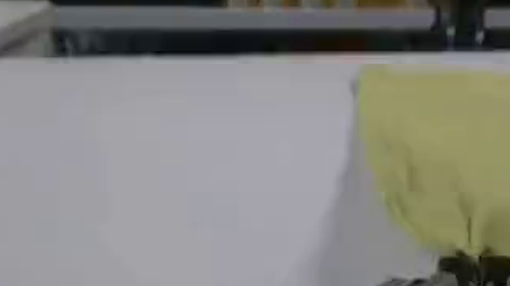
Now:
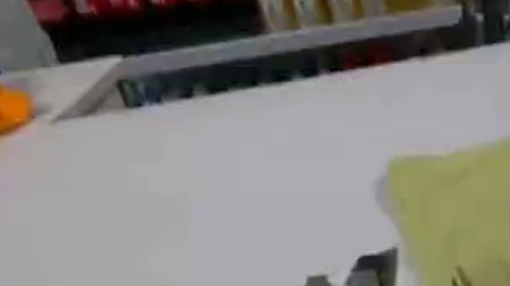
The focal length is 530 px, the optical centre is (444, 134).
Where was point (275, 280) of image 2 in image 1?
[123, 282]
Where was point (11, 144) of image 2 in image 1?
out of view
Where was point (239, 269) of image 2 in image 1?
[83, 262]
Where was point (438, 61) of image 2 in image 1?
[392, 60]
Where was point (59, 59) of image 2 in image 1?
out of view
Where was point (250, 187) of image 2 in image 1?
[136, 165]
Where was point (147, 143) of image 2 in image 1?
[38, 97]
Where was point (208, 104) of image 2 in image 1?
[125, 66]
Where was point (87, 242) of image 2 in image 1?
out of view
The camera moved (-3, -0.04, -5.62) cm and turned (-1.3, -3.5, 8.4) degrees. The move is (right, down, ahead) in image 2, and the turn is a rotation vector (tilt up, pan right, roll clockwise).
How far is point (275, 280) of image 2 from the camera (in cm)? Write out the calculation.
In image 1: (123, 282)
Lens distortion: small
With the camera's turn undone = (123, 282) rotated by (1.3, 3.5, -8.4) degrees = (190, 306)
Shift in x = 190 - 275 = -85 px
Pixels from centre = 190 - 444 = -254 px
Depth = (focal length × move right - pixels from centre × move ahead) / shift = (530 × (-3) - (-254) × (-5.62)) / (-85) = (-1590 - 1427.48) / (-85) = -3017.48 / (-85) = 35.5 cm
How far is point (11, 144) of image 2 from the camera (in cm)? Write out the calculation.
In image 1: out of view, so can't triangulate
Estimated depth ≈ 59.6 cm
